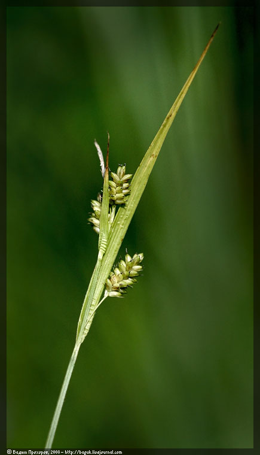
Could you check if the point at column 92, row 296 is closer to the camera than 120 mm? Yes.
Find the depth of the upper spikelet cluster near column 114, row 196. 85 mm.
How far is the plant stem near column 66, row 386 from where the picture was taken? 75 mm.
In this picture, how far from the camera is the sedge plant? 84 mm.
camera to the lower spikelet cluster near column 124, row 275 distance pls 87 mm.
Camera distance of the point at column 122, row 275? 87 mm.
